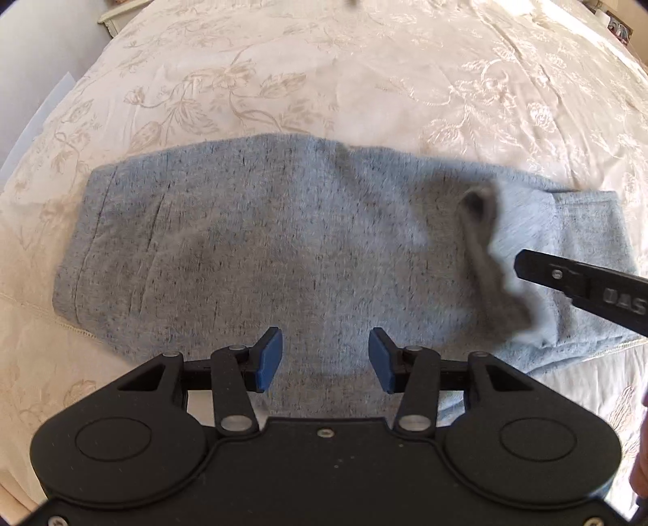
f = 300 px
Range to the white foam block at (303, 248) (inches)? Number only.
White foam block not visible
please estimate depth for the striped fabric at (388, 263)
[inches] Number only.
Not in this picture
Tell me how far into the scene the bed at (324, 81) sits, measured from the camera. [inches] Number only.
12.2
